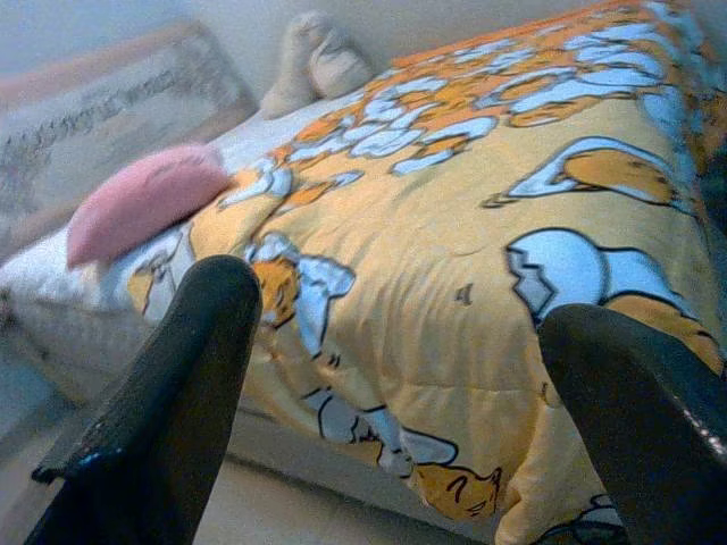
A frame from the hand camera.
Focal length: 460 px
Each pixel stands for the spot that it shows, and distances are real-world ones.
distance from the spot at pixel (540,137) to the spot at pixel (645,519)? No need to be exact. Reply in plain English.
Roughly 0.69 meters in a straight line.
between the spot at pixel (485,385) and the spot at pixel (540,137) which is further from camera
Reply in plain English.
I'd go with the spot at pixel (540,137).
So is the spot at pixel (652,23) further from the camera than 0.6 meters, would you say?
yes
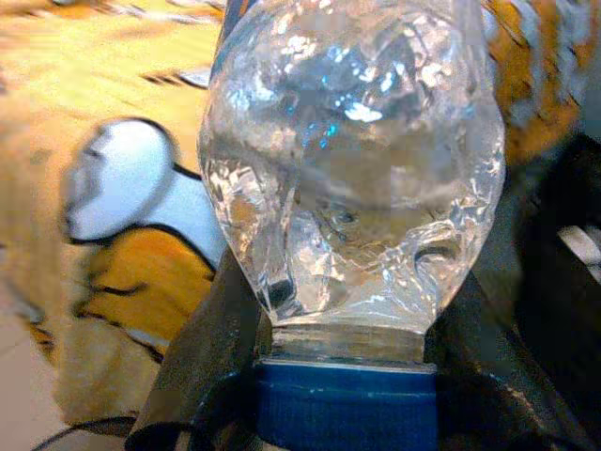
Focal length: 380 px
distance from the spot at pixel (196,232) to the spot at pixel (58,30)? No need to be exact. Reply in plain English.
Roughly 0.46 meters in a straight line.
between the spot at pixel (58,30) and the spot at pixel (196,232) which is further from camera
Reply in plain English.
I'd go with the spot at pixel (58,30).
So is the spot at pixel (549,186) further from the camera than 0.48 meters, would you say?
yes
